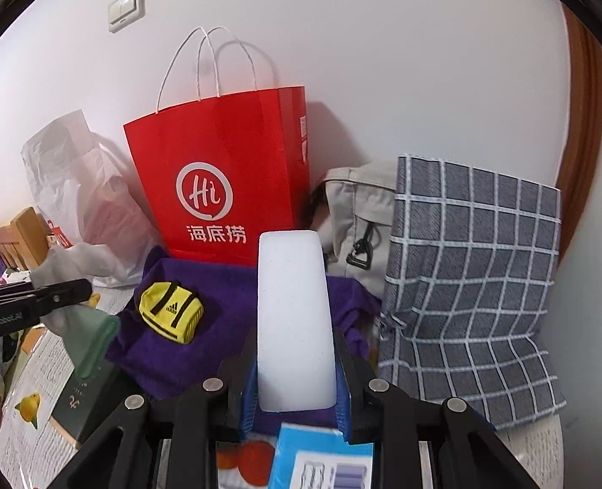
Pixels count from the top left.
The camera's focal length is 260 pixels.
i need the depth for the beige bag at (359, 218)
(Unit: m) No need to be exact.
The z-distance from the camera to the beige bag at (359, 218) is 0.32 meters.
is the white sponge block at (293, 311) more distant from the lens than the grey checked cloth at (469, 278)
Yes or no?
no
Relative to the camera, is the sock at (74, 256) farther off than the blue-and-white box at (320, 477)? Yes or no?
yes
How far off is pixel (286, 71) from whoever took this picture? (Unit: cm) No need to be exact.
In camera coordinates, pixel (286, 71) has a depth of 32 centimeters.
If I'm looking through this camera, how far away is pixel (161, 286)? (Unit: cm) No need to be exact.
From the viewpoint of this photo, pixel (161, 286) is 36 centimeters away.
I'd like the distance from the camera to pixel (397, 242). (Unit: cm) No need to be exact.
Looking through the camera, pixel (397, 242) is about 25 centimeters away.
